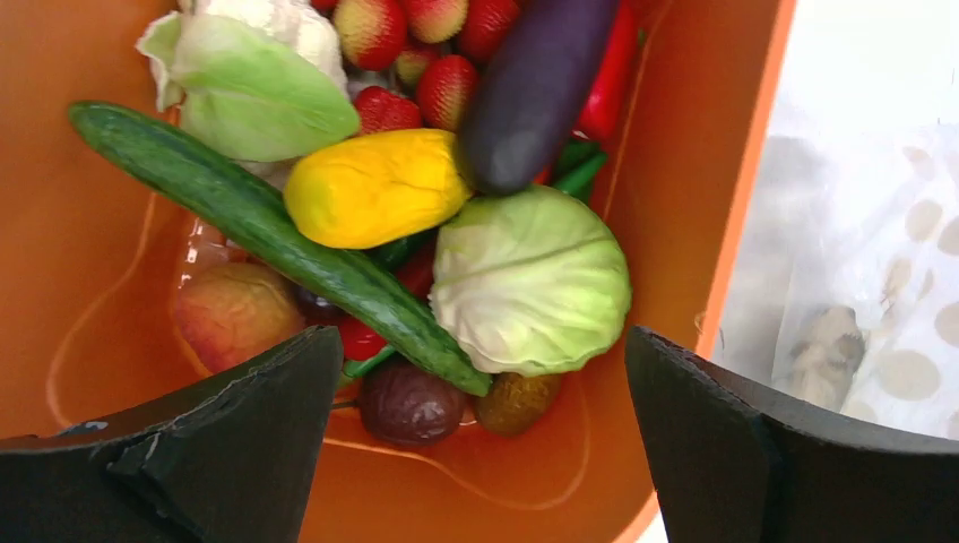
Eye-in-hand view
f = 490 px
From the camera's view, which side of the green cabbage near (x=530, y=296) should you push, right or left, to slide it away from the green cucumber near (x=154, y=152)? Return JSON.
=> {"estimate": "left"}
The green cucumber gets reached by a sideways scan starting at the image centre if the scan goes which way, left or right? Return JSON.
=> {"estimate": "left"}
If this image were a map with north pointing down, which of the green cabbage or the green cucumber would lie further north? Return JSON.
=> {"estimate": "the green cabbage"}
